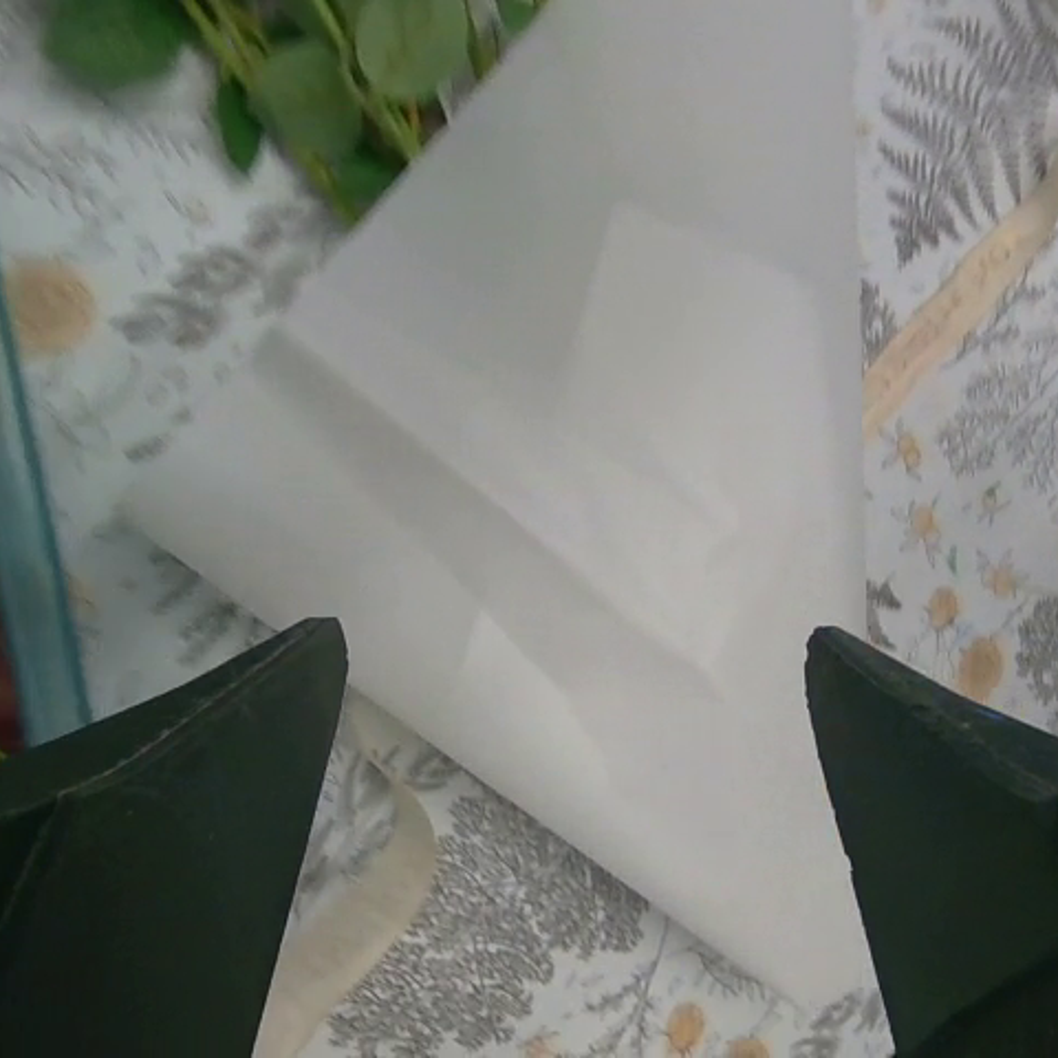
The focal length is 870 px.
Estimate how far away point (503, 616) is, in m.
0.260
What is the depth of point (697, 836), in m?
0.294
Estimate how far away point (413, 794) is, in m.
0.317
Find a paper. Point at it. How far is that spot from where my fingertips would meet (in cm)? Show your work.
Where the fingertips would meet: at (572, 641), depth ≈ 14.9 cm
Paper: at (541, 439), depth ≈ 25.4 cm
Ahead = object depth − fingertip depth = 25.4 − 14.9 = 10.5 cm
Right of the fingertips ≈ -1.0 cm
Down from the fingertips ≈ -4.6 cm
Total distance = √(ahead² + right² + down²) = √(10.5² + (-1.0)² + (-4.6)²) = 11.5 cm
